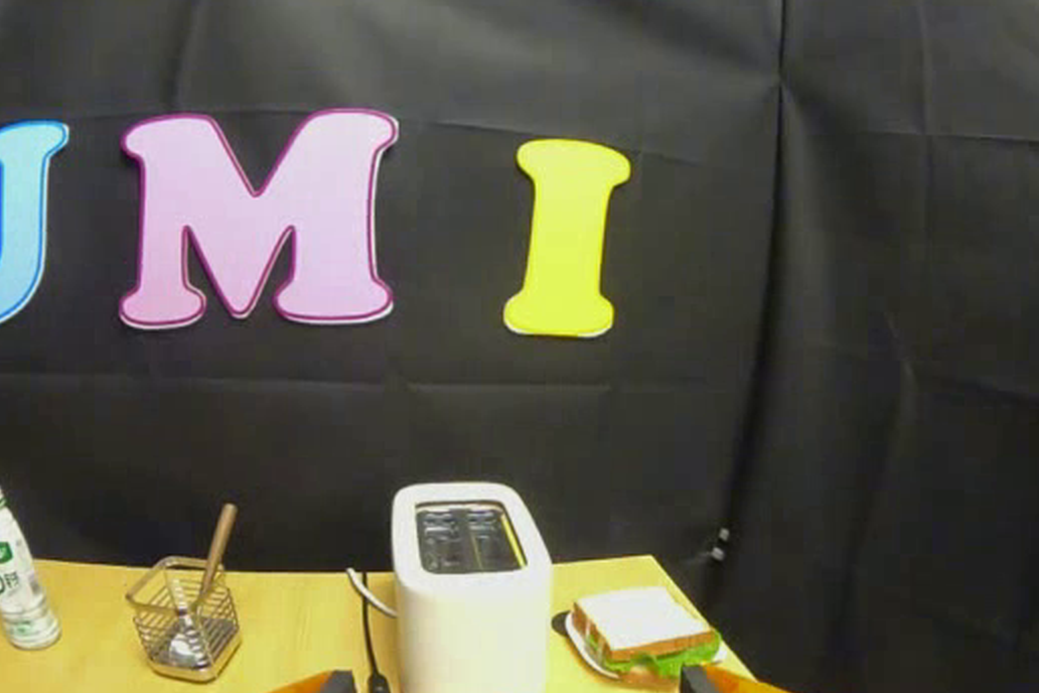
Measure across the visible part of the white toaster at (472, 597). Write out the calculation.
Real size ≈ 11.5 cm
Edges: (399, 601), (550, 593)
Size in pixels = √((550 - 399)² + (601 - 593)²) = 151 px
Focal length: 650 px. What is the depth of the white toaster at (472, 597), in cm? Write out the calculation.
Depth = focal length × real size / size in pixels = 650 × 11.5 / 151 = 49.5 cm
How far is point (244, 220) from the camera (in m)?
0.767
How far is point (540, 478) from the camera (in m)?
0.965
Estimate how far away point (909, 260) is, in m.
0.771
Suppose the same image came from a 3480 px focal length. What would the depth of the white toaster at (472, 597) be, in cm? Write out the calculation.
Depth = focal length × real size / size in pixels = 3480 × 11.5 / 151 = 265.0 cm
